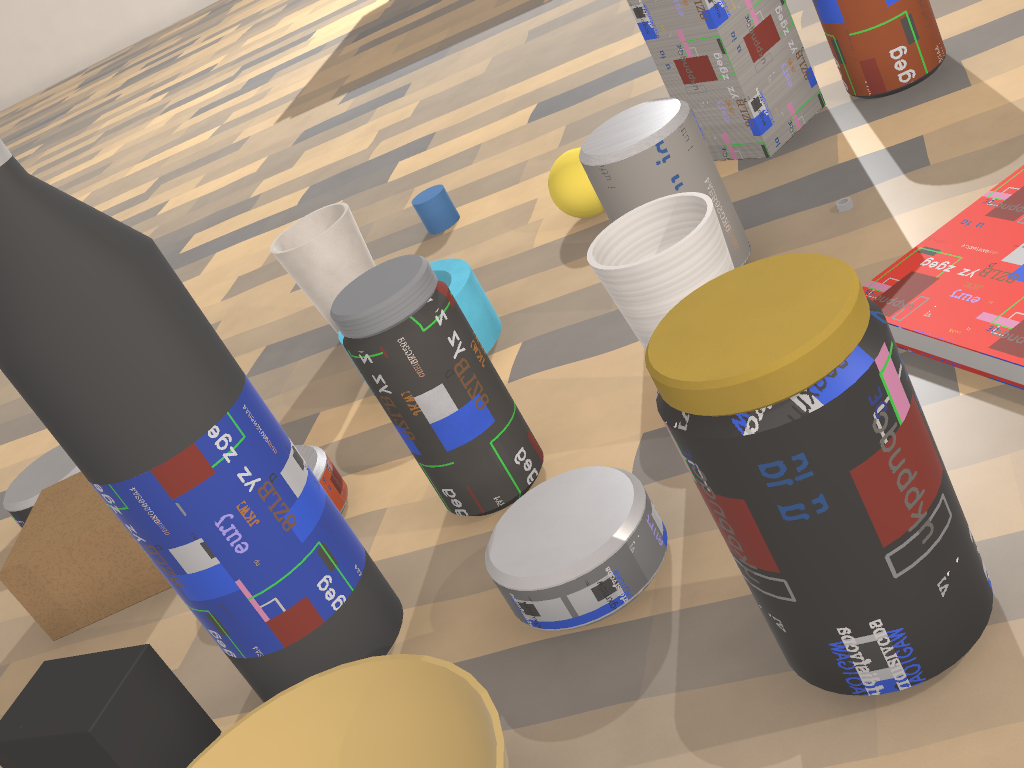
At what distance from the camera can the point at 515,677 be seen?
0.594 m

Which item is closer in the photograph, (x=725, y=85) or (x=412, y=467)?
(x=412, y=467)

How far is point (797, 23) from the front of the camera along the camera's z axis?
3.764 feet

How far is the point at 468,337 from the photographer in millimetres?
684

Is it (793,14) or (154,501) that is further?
(793,14)

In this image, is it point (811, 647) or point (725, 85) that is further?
point (725, 85)

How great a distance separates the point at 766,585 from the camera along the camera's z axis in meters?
0.471

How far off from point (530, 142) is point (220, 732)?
0.714 meters

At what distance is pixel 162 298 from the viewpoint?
1.873 ft

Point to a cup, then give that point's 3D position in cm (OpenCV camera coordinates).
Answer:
(323,254), at (-14.2, -9.7, 97.0)

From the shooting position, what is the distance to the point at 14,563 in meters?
0.819

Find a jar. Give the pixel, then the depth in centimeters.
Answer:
(437,386), 67.3 centimeters

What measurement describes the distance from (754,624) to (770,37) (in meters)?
0.519

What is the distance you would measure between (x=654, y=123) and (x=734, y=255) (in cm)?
9.8

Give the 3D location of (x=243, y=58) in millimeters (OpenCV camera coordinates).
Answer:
(-513, -622, 2468)

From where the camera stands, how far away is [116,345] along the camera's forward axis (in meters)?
0.555

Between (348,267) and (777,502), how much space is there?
0.601m

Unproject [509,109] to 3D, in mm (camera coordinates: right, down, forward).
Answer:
(-3, -287, 1349)

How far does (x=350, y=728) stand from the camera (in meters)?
0.571
